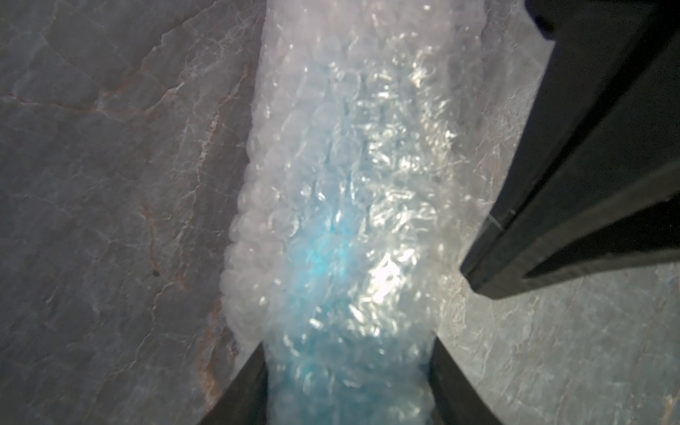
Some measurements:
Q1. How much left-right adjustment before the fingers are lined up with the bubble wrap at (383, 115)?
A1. 1.1 cm right to line up with the bubble wrap at (383, 115).

